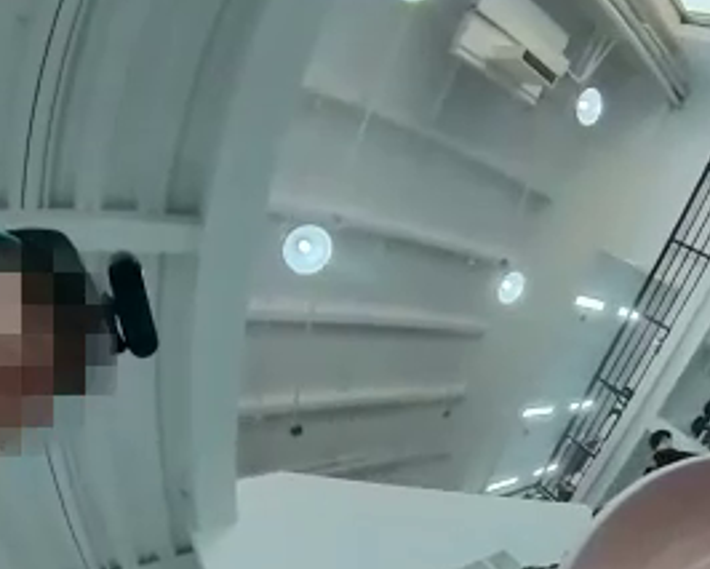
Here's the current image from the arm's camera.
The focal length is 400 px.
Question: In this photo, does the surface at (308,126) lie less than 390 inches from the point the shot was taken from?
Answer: Yep

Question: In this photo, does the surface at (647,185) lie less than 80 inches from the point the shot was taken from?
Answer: Nope

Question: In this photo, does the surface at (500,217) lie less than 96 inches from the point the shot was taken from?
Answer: Nope

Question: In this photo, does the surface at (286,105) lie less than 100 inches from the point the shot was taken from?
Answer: Yep

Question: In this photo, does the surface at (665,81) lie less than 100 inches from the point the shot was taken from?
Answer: Nope

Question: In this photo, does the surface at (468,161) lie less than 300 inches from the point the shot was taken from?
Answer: Yep

